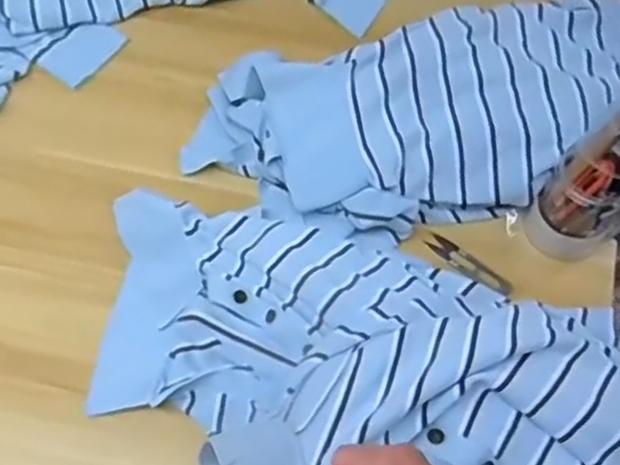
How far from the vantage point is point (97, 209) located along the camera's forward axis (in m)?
0.815

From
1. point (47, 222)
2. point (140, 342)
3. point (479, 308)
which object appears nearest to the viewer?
point (479, 308)

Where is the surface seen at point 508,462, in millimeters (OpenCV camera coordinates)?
(162, 189, 570)

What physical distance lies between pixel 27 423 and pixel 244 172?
1.127 ft

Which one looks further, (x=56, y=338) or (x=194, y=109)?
(x=194, y=109)

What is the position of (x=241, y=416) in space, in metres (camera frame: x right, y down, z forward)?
(-0.065, 0.178, 0.681)

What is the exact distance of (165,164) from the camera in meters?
0.828

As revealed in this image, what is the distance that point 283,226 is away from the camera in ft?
2.433

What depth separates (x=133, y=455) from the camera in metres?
0.681

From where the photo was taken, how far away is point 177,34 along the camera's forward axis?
901mm

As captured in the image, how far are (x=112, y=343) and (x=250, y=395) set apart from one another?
0.154 m

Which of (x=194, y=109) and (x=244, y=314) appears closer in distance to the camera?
(x=244, y=314)

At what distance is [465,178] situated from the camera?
742 mm

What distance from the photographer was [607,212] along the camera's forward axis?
27.39 inches

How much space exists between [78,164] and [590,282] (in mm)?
580

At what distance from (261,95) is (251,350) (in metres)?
0.281

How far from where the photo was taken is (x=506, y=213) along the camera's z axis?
78.1 centimetres

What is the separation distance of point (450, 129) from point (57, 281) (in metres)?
0.441

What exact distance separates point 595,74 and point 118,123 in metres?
0.533

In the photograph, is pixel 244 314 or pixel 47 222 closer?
pixel 244 314

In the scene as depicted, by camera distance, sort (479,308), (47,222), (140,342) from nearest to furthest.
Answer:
(479,308)
(140,342)
(47,222)

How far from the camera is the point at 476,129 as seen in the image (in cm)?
74.0

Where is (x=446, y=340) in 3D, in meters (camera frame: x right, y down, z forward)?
(0.118, 0.094, 0.612)
